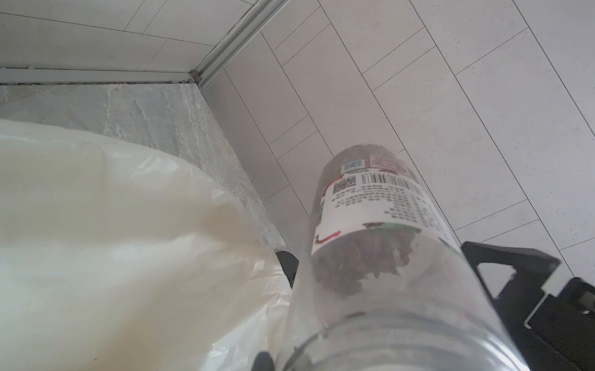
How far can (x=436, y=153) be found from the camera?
0.63 meters

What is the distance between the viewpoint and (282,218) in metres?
0.80

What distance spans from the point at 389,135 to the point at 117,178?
1.880 feet

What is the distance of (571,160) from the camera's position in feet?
1.82

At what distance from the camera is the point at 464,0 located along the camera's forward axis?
0.55 m

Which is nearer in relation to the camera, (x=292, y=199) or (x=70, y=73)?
(x=70, y=73)

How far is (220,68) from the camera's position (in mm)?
758

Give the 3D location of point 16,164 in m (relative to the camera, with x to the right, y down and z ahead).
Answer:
(-0.111, -0.008, 0.129)

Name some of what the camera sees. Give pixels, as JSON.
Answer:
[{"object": "moldy dried flower tea", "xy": [358, 265]}]

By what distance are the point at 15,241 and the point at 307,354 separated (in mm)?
150

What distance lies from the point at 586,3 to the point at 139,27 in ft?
2.19

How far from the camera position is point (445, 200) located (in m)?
0.65

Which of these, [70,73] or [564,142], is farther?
[564,142]

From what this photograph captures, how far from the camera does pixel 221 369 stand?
0.591 feet

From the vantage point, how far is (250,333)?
183 mm

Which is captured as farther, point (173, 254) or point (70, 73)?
point (70, 73)

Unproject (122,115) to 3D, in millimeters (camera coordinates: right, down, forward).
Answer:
(-279, -104, 522)

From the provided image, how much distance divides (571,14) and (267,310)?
1.985ft
